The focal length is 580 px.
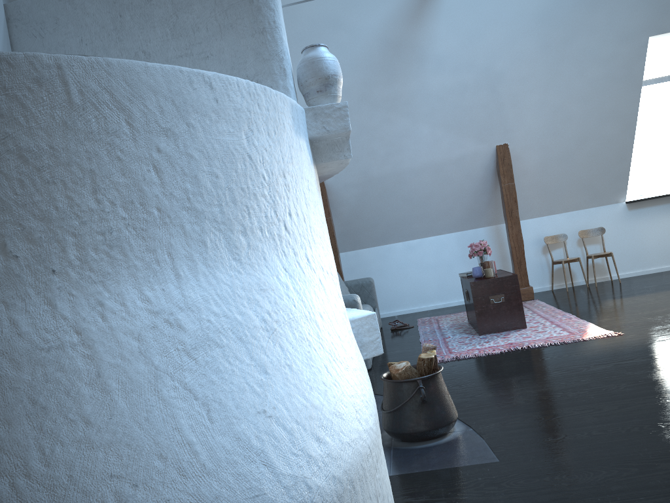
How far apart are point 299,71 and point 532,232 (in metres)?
5.70

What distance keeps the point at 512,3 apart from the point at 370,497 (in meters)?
5.43

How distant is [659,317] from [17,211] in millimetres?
4680

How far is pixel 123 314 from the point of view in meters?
1.44

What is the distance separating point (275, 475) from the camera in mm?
1324

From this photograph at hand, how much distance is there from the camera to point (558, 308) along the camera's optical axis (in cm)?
597

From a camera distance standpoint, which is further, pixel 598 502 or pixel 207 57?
pixel 207 57

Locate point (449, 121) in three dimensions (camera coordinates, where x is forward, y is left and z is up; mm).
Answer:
(6567, -1292, 1470)

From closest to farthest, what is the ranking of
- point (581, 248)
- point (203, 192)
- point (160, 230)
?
point (160, 230) → point (203, 192) → point (581, 248)

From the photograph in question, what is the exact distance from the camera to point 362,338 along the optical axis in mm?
2733

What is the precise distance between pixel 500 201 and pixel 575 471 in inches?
216

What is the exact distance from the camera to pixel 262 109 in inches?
78.8

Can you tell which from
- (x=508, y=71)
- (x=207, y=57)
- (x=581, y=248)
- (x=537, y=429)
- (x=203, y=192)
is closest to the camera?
(x=203, y=192)

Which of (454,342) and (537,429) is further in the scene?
(454,342)

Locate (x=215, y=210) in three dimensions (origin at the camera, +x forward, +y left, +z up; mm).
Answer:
(1738, 358, 123)

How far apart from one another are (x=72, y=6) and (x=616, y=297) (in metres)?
5.57

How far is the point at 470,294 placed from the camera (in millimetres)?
5415

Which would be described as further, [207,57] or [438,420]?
[438,420]

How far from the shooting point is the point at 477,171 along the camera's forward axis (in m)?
7.02

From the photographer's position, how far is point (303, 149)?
7.60 ft

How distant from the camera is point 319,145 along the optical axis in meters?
2.59

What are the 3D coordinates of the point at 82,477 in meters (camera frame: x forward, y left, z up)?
(1.19, 0.52, -0.46)

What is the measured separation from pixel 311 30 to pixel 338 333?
4.57 m
